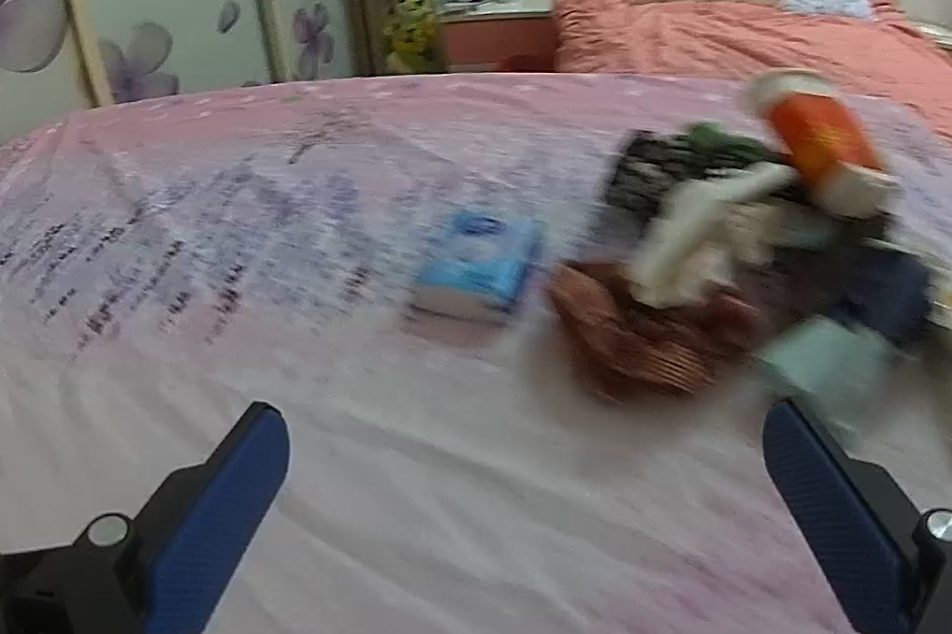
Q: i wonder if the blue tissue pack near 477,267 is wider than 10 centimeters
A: no
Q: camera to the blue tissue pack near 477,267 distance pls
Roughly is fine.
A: around 0.29 meters
